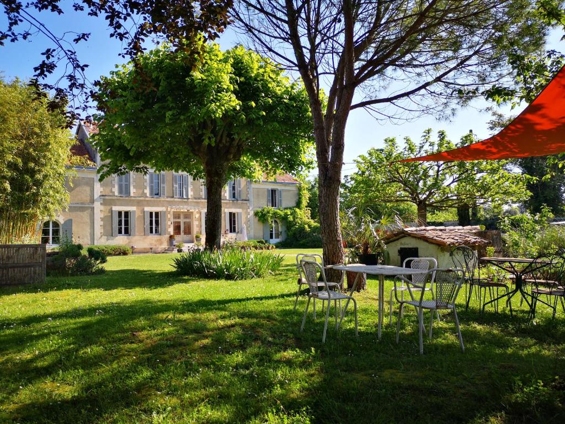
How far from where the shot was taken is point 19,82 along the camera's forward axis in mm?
11148

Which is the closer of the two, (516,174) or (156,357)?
(156,357)

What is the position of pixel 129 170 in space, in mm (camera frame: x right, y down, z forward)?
(-4886, -1312, 12047)

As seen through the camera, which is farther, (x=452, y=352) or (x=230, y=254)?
(x=230, y=254)

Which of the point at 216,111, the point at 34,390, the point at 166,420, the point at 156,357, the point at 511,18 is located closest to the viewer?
the point at 166,420

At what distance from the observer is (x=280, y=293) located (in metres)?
7.22

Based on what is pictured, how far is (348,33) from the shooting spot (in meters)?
6.52

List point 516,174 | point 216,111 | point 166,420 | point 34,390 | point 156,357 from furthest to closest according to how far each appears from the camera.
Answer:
point 516,174, point 216,111, point 156,357, point 34,390, point 166,420

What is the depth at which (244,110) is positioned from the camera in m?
10.1

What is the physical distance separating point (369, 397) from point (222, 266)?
709cm

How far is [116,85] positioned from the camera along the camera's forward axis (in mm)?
9750

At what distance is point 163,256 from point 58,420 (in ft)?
55.3

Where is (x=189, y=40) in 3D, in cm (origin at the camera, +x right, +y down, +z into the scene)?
(-113, -210, 460)

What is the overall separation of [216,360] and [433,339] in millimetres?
2449

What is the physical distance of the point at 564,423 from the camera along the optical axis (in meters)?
2.33

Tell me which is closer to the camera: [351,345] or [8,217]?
[351,345]

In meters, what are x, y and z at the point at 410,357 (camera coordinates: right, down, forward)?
(1.25, 1.41, 3.67)

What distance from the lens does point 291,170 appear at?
12.3 meters

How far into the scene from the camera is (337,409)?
2576 millimetres

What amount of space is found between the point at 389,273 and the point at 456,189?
12687 mm

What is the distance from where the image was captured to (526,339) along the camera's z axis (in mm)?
4273

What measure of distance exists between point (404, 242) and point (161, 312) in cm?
686

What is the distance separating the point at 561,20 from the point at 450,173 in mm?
10600
